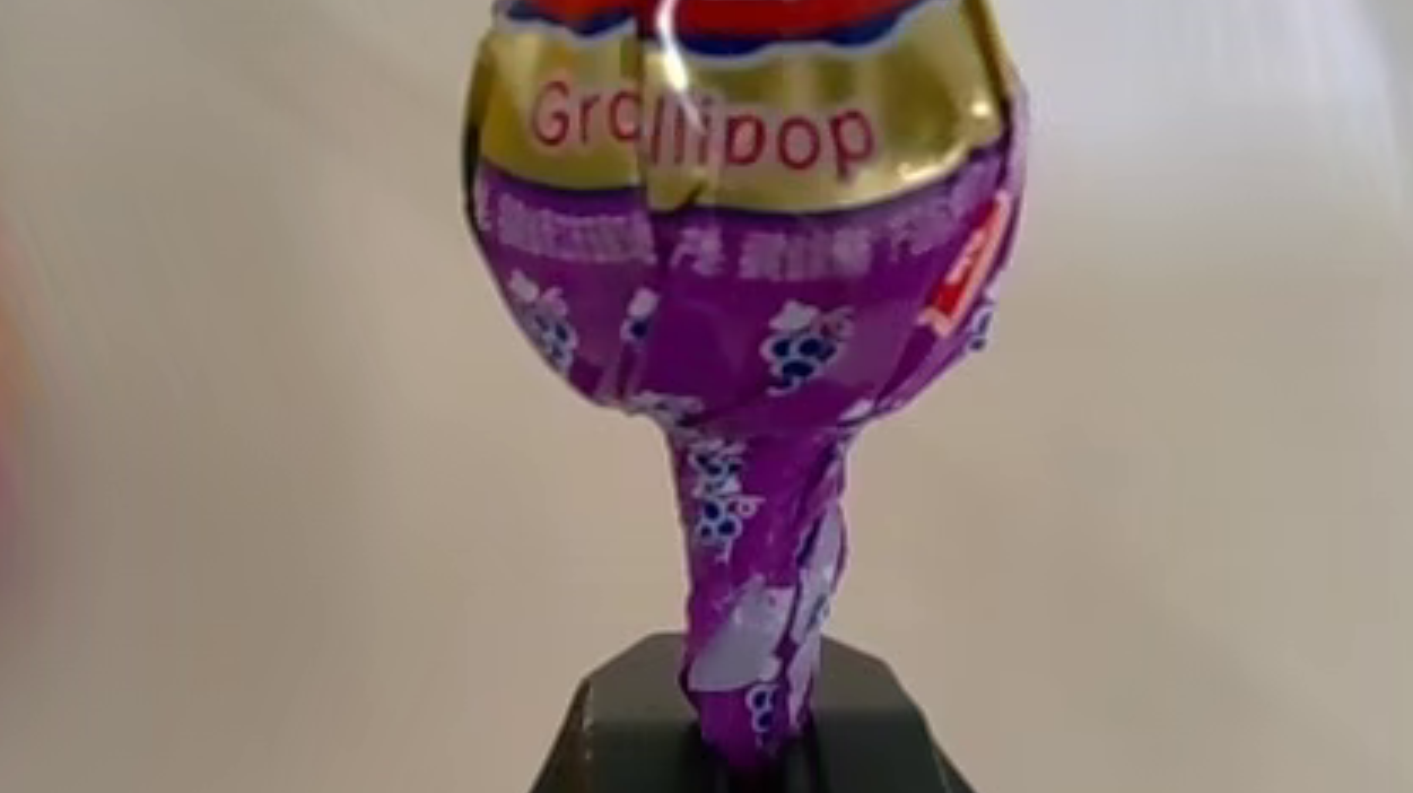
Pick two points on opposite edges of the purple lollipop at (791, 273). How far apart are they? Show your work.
Physical span ≈ 2.5 cm
Edges: (565, 379), (1022, 166)
Apparent span = √((1022 - 565)² + (379 - 166)²) = 504 px
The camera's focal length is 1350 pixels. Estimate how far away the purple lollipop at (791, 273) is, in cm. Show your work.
Depth = focal length · physical span / apparent span = 1350 · 2.5 / 504 = 6.7 cm
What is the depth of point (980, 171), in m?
0.07
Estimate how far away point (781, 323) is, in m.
0.06
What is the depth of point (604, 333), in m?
0.07
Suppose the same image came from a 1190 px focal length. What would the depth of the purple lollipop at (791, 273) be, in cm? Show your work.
Depth = focal length · physical span / apparent span = 1190 · 2.5 / 504 = 5.9 cm
